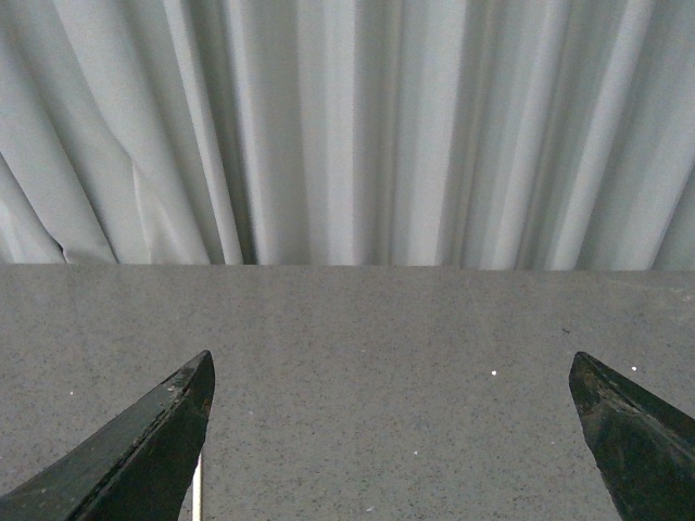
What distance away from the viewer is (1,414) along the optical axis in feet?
1.447

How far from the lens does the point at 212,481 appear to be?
374 mm

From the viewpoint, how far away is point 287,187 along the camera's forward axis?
661 millimetres

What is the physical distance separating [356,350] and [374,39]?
0.393 metres

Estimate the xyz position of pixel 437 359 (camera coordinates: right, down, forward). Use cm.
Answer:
(10.3, 10.9, 49.9)

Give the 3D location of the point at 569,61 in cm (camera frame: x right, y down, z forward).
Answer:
(28.9, -26.7, 55.8)

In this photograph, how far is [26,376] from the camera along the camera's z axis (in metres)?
0.486

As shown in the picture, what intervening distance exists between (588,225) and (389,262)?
12.45 inches

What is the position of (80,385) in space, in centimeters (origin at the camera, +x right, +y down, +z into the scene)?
(-29.5, 13.3, 47.3)

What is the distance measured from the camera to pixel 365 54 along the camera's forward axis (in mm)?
550

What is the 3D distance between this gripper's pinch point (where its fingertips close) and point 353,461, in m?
0.326

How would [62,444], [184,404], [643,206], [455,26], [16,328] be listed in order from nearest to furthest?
[184,404] < [62,444] < [455,26] < [16,328] < [643,206]

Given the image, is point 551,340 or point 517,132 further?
point 517,132

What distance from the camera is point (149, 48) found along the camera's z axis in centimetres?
54.2

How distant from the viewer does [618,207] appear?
2.177ft

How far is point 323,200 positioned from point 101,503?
0.631 m

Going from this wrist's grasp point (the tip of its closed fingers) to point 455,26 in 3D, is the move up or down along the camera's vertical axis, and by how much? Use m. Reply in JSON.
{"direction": "up", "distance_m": 0.311}

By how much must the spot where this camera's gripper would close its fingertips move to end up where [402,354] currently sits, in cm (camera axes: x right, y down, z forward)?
(5.6, 8.2, 40.8)

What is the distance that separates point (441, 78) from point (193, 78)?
0.315 meters

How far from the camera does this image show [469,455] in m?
0.391

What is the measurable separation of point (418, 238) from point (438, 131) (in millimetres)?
173

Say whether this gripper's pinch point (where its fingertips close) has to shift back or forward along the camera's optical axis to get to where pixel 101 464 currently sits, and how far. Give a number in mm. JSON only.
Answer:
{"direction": "back", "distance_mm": 36}

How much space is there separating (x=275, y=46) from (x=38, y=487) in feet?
1.950

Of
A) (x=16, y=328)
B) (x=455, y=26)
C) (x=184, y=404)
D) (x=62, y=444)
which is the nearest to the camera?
(x=184, y=404)

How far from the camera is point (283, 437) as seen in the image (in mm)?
411

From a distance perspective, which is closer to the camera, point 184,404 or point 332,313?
point 184,404

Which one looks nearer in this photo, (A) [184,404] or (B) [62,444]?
(A) [184,404]
